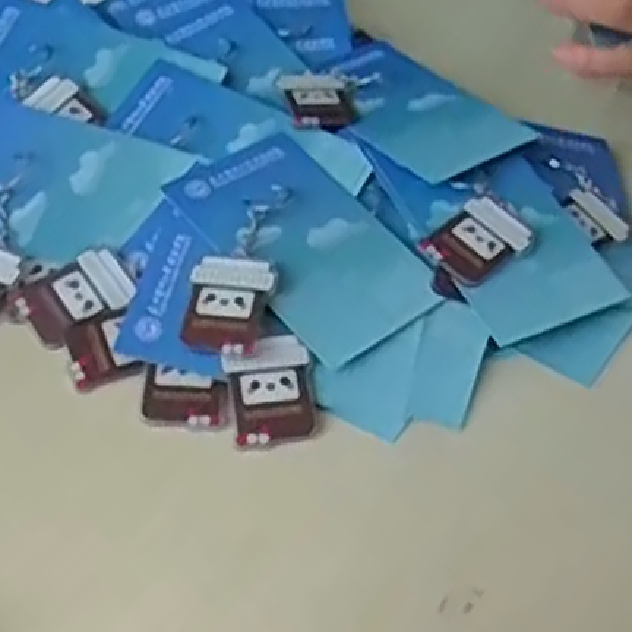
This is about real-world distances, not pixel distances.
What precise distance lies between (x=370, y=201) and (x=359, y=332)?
8.8cm

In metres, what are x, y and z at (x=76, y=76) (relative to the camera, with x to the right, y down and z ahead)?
(-0.135, -0.135, 0.610)

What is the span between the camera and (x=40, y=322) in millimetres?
520

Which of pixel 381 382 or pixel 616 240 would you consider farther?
pixel 616 240

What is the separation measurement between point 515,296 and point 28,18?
1.073ft

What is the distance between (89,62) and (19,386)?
212 mm

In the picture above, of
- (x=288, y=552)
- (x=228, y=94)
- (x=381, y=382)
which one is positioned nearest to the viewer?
(x=288, y=552)

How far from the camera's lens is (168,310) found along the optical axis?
50.5 cm

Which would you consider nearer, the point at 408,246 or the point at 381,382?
the point at 381,382

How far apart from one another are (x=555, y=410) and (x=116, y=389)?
20.1 centimetres

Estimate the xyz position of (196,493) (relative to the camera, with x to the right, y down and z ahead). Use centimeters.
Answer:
(-5.0, 7.5, 46.5)

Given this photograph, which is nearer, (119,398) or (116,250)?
(119,398)

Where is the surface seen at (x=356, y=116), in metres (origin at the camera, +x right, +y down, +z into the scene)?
(0.023, -0.112, 0.600)

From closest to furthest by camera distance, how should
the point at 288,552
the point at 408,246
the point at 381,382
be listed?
the point at 288,552 < the point at 381,382 < the point at 408,246

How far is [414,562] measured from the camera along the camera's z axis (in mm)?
441

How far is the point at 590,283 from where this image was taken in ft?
1.737

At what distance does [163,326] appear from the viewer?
50.1 centimetres

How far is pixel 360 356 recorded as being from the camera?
0.501m

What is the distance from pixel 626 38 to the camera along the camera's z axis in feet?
1.654

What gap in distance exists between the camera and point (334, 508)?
455 mm

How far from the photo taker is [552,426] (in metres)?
0.493

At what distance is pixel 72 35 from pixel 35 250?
0.159 metres

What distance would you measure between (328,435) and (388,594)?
0.255 feet
